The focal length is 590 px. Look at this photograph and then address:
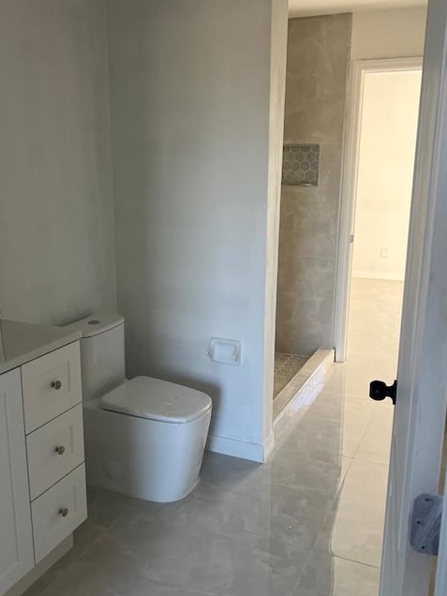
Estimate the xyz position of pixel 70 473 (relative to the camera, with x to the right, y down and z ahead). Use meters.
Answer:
(-0.56, 0.64, 2.15)

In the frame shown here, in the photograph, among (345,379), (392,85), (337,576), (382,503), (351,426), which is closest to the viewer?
(337,576)

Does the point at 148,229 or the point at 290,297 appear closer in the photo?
the point at 148,229

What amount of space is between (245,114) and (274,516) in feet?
5.74

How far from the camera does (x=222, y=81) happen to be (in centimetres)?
267

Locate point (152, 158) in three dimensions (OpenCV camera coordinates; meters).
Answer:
(-0.35, -0.68, 2.89)

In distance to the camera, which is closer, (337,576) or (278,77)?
(337,576)

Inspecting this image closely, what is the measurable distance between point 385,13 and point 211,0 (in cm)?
175

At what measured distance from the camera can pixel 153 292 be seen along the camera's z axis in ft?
10.00

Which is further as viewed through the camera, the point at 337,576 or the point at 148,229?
the point at 148,229

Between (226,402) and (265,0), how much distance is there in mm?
1848

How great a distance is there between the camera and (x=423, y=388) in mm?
800

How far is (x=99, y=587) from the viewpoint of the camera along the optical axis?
2077mm

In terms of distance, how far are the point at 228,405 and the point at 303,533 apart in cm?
77

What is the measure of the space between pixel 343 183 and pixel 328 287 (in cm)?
74

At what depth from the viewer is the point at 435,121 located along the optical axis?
0.85m

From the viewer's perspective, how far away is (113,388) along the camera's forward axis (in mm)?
2724

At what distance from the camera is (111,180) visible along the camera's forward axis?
9.84ft

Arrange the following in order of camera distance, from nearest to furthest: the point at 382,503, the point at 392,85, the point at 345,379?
the point at 382,503, the point at 345,379, the point at 392,85

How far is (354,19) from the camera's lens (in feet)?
12.9

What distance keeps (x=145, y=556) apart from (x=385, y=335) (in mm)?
3467

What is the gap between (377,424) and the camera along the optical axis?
343 cm

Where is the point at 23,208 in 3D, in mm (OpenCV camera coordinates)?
(-824, -369, 2426)
